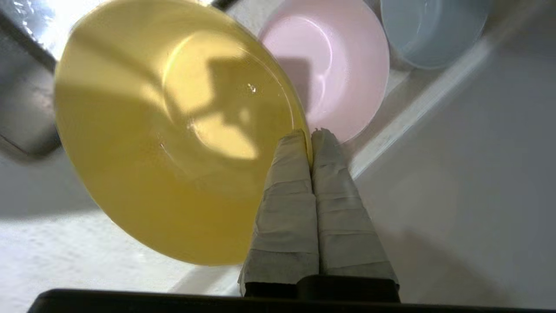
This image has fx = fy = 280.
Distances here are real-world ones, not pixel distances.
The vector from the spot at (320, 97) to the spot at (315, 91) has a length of 0.3 in.
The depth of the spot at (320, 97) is 11.4 in.
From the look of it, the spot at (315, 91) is 11.3 in from the camera.
